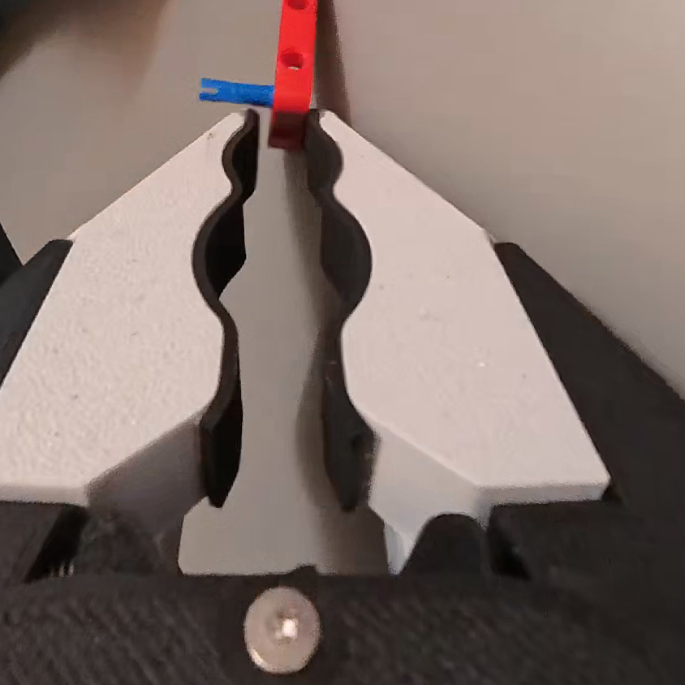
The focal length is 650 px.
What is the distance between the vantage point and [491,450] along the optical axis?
73mm

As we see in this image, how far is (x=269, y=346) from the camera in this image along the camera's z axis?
169 mm

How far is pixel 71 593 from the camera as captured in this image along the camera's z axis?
0.057 metres

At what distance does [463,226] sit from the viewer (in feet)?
0.322

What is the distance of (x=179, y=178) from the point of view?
0.334 ft

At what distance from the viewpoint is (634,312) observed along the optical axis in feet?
0.369
